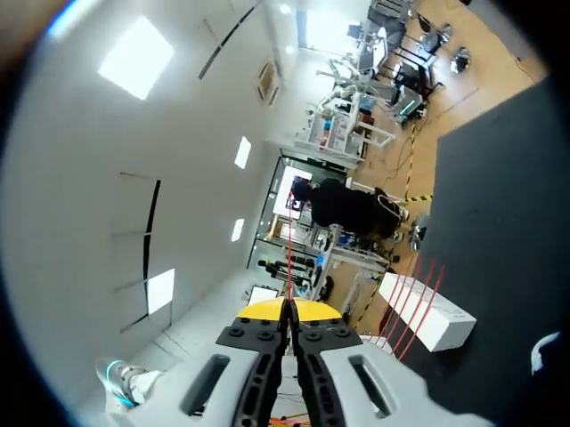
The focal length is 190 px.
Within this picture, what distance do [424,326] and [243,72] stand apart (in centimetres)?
347.2

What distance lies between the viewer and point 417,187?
168.9 centimetres

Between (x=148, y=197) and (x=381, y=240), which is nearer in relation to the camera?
(x=148, y=197)

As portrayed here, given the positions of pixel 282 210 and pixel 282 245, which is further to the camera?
pixel 282 245

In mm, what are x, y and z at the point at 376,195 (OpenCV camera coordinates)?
(664, -172, 1324)

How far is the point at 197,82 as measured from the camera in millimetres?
1527

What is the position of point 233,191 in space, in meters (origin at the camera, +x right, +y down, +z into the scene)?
(-1.197, -0.560, 3.888)

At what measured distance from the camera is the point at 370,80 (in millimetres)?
1950

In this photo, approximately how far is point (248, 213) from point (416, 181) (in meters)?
4.50

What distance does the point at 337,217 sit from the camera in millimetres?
1605

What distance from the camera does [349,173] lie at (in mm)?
5280

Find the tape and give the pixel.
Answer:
(289, 259)

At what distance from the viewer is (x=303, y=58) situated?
13.862ft

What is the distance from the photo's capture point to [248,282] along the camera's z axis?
17.530 feet

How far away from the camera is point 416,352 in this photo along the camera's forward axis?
294mm

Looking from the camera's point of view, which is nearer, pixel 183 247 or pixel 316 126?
pixel 183 247

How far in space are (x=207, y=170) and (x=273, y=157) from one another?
3.37 metres

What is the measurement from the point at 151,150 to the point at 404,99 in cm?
286.4
